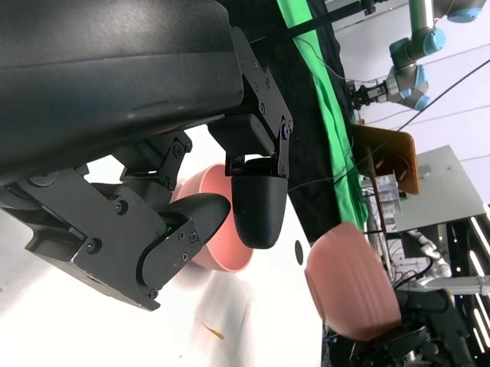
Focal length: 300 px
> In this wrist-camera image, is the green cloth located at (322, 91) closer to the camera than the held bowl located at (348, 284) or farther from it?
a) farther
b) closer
a
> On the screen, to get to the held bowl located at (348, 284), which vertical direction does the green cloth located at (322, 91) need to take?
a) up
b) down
b
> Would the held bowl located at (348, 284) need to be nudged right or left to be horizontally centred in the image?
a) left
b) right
a
